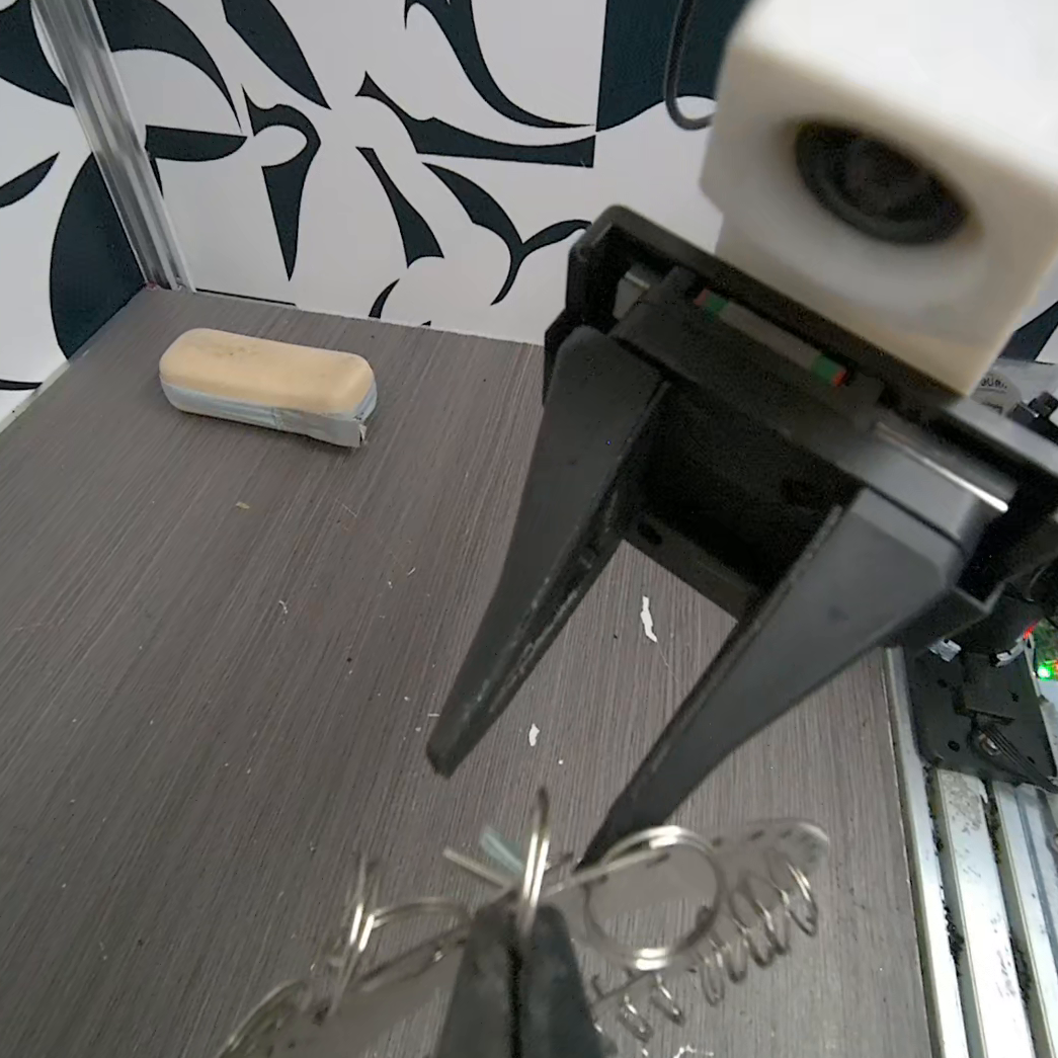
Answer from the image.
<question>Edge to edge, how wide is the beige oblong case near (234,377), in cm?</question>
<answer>Roughly 7.0 centimetres.</answer>
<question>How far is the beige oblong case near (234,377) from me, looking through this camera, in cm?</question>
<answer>Roughly 54.9 centimetres.</answer>
